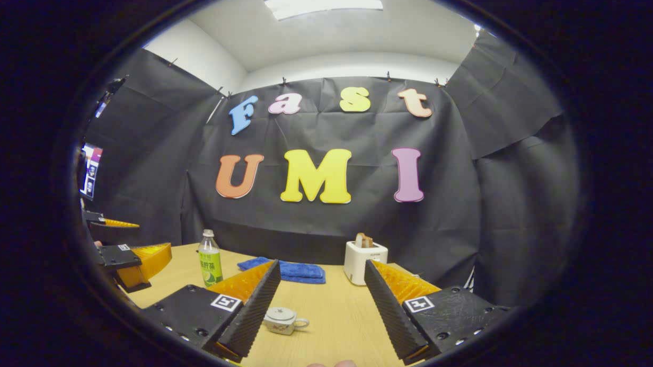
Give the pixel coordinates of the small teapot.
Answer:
(281,320)

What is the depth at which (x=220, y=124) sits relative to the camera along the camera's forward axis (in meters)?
1.07

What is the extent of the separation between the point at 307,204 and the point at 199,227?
30.47 inches

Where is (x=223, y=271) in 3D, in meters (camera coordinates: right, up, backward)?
(-0.410, -0.394, -0.485)

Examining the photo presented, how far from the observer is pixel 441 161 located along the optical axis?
0.75 metres

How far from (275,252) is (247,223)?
0.752 feet

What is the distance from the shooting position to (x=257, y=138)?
98.5cm

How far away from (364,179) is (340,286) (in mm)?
567

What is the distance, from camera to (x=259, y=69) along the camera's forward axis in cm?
192.7

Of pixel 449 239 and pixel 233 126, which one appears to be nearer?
pixel 449 239

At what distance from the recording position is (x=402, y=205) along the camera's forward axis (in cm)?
74.8

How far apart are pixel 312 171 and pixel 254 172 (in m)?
0.34

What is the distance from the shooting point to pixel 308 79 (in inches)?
46.64

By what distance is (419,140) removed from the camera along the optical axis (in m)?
0.80

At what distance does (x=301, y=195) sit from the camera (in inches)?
33.26

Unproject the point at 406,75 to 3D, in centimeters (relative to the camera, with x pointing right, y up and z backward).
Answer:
(71.1, 110.3, -108.2)

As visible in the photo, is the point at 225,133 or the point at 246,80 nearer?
the point at 225,133

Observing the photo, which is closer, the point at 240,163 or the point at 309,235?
the point at 309,235
